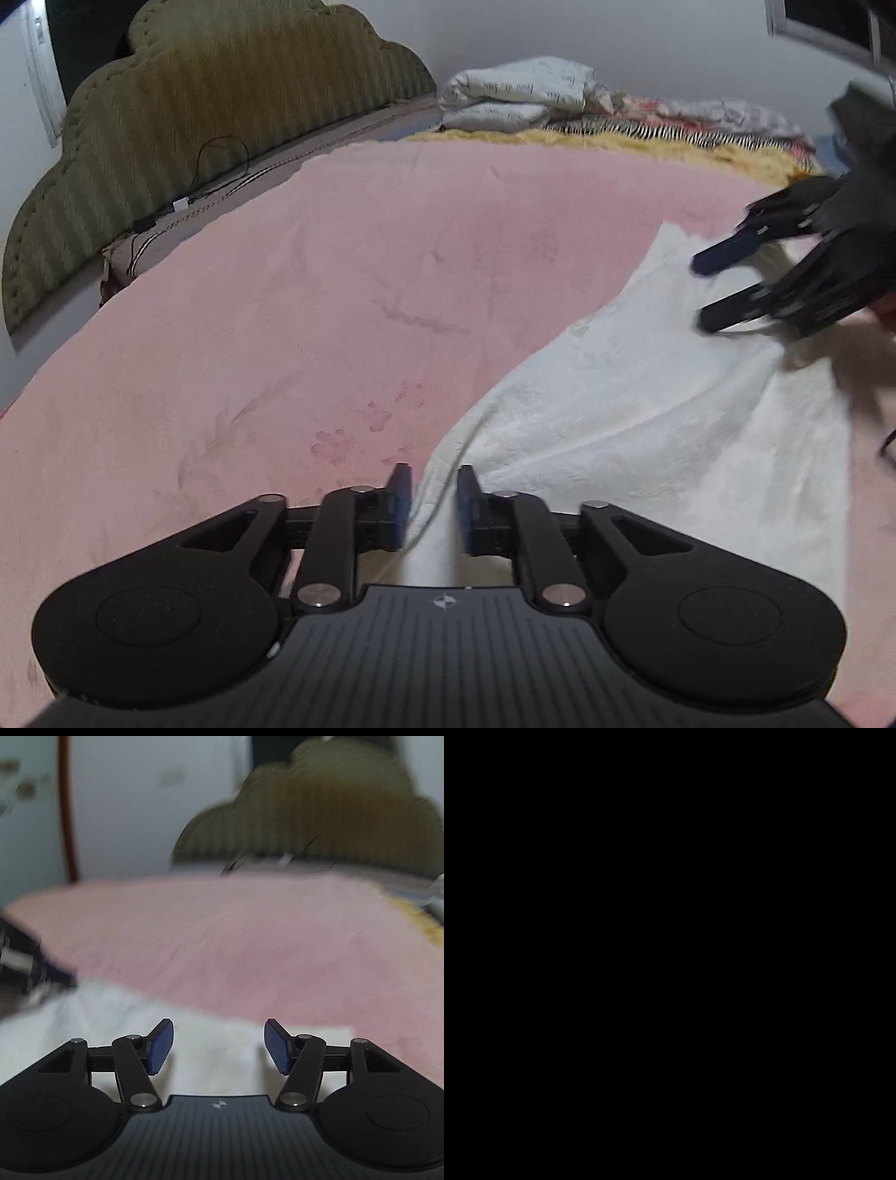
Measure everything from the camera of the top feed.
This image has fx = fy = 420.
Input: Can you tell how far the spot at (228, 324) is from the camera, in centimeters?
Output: That's 29.0 cm.
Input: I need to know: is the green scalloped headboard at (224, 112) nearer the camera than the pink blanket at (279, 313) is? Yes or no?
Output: no
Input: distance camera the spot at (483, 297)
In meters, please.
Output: Depth: 0.258 m.
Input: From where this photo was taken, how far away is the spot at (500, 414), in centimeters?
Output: Somewhere near 17.0 cm.
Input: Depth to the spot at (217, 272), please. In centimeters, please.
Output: The spot at (217, 272) sits about 36.8 cm away.
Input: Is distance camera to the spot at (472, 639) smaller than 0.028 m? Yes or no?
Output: no
